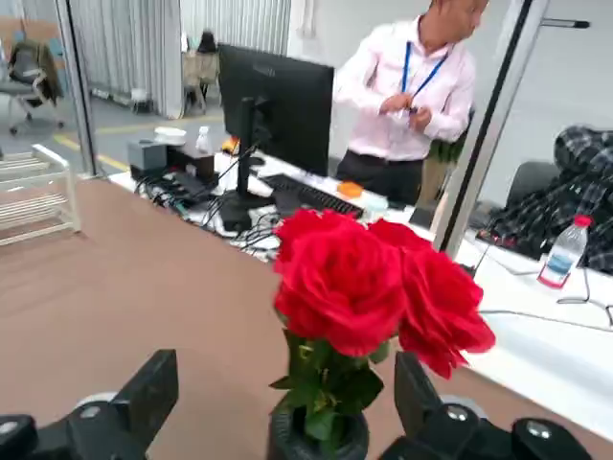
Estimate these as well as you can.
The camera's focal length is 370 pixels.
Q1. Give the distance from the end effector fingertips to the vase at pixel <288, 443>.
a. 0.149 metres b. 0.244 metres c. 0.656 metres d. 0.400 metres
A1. b.

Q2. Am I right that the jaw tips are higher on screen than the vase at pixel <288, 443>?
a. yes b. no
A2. a.

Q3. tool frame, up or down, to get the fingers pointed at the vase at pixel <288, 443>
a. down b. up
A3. a.

